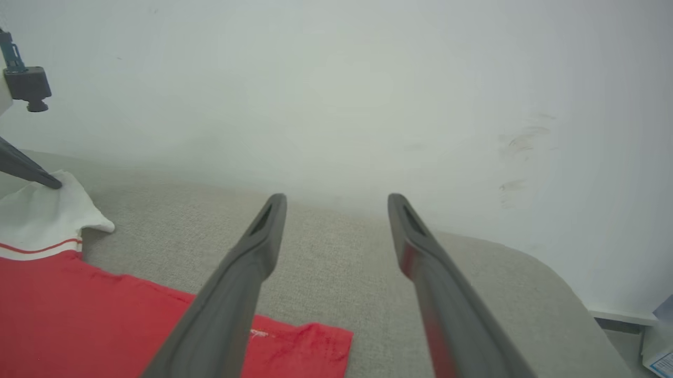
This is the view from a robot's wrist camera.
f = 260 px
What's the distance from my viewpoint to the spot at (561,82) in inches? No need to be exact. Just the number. 17
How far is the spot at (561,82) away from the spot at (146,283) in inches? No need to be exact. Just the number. 26
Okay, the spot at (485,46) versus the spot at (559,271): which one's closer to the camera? spot at (485,46)
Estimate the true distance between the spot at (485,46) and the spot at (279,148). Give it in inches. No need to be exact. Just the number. 17
